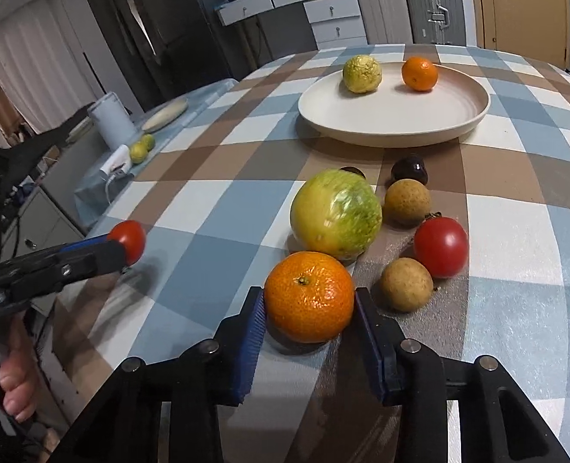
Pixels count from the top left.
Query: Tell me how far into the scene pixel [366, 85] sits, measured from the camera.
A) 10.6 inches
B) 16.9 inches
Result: A
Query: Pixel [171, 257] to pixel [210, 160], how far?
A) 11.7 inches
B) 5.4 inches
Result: B
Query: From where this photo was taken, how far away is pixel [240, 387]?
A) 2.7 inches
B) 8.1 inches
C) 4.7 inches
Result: A
